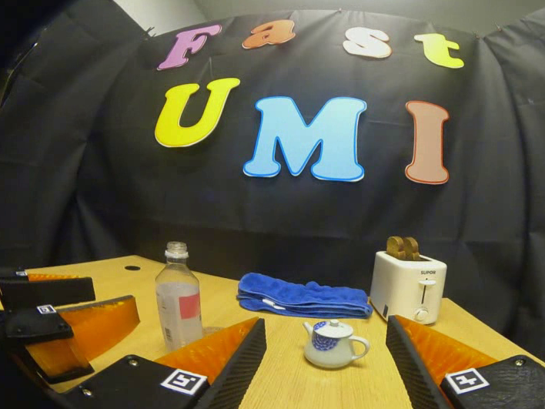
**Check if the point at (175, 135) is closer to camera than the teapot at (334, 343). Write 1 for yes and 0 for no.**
0

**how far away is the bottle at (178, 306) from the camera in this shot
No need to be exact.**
~27 cm.

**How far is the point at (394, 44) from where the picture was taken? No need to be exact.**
~73 cm.

